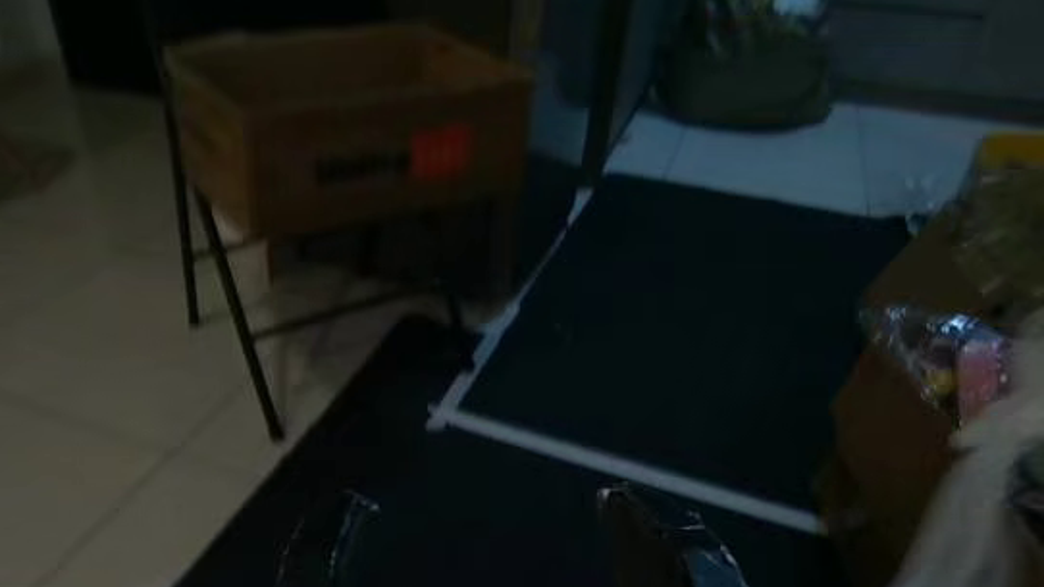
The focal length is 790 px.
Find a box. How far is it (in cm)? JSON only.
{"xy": [318, 131], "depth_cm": 96.4}
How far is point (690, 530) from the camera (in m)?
0.09
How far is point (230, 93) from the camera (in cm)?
116.9
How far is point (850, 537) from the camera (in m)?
1.09
